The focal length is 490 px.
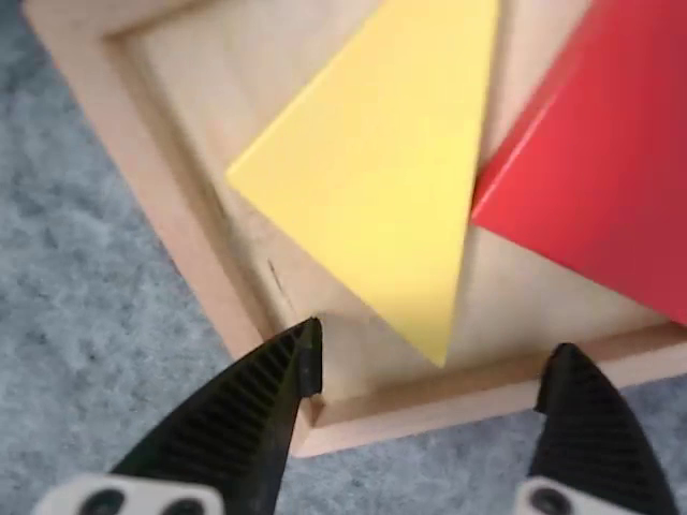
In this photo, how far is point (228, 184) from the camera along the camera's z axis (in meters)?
0.107

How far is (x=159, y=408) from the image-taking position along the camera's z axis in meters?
0.140

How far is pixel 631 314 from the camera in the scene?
0.118 m

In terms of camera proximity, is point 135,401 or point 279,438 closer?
point 279,438

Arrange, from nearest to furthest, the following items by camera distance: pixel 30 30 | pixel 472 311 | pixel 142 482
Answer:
pixel 142 482 → pixel 30 30 → pixel 472 311

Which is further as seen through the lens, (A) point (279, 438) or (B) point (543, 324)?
(B) point (543, 324)

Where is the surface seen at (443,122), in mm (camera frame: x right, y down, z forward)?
(21, -25, 95)

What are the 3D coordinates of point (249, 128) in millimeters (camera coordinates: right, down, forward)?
(-18, -26, 101)

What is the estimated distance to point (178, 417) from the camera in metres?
0.088

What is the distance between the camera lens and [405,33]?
87mm

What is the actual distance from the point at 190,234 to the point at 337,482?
0.093m

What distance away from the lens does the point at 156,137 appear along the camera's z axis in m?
0.099

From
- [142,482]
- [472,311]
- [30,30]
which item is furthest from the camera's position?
[472,311]

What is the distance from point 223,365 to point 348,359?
3.3cm

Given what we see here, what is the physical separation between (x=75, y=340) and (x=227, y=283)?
4.9 centimetres

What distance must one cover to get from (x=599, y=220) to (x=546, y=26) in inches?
1.58

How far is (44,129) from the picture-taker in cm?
10.3

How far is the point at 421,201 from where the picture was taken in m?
0.103

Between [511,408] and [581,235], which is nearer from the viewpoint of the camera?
[581,235]

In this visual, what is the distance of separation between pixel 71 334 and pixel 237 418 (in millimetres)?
64

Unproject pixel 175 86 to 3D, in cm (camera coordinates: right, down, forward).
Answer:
(-3.2, -3.3, 9.8)

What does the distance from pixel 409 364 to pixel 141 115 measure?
3.41 inches

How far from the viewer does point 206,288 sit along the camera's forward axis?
0.373 ft
